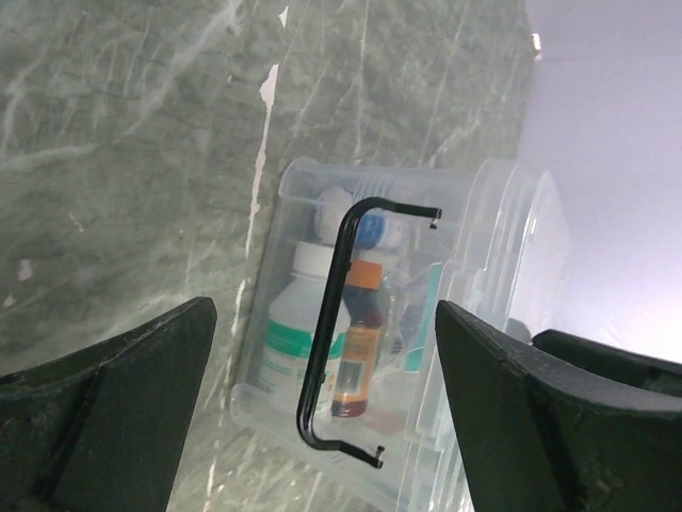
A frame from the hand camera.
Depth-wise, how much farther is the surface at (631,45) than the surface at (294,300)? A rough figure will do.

17 inches

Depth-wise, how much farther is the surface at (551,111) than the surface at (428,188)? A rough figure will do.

22 inches

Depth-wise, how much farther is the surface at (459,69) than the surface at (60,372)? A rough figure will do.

13 inches

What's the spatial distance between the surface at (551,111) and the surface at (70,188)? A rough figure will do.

31 inches

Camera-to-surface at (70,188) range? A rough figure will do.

6 inches

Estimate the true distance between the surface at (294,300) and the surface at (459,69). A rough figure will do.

13 inches

